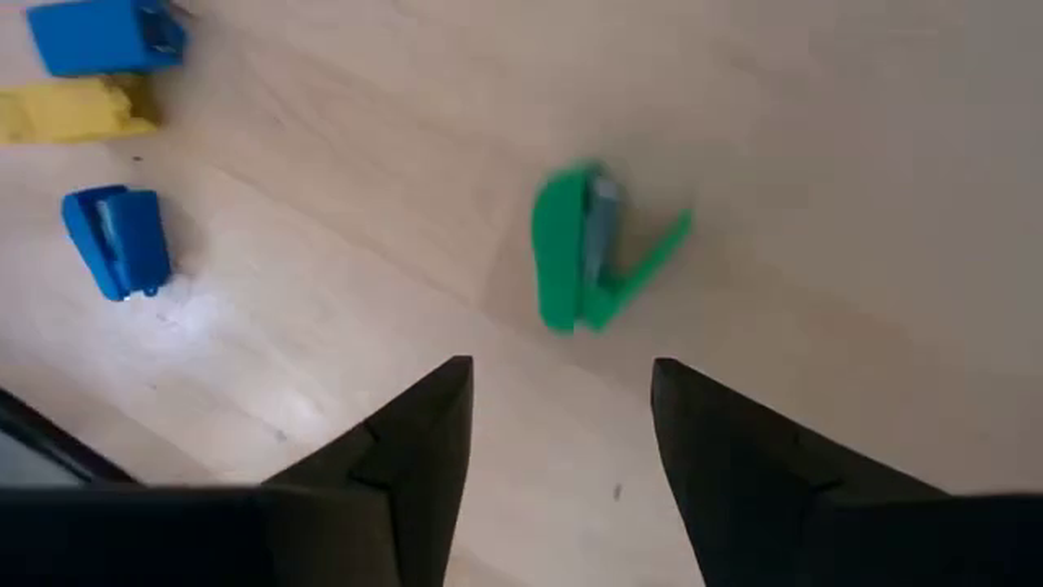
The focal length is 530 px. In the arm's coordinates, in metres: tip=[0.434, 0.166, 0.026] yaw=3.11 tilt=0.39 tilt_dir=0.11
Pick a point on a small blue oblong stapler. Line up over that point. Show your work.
Small blue oblong stapler: at (110, 214)
Where the gripper would land: (603, 330)
Gap right in the image ≈ -0.164 m
Gap up in the image ≈ 0.015 m
Image right, in the arm's axes = (cos(yaw), sin(yaw)) = (cos(3.11), sin(3.11)) = (-1.000, 0.032)
Image up, in the arm's axes = (-sin(yaw), cos(yaw)) = (-0.032, -1.000)
Move = gap right * image right + gap up * image up = -0.164 * (-1.000, 0.032) + 0.015 * (-0.032, -1.000) = (0.164, -0.020) m
New position = tip + move = (0.434, 0.166) + (0.164, -0.020) = (0.598, 0.146) m
Length of the move = sqrt(0.164^2 + (-0.020)^2) = 0.165 m
Lined up before moving (within 0.02 m)? 0.165 >= 0.02, so no
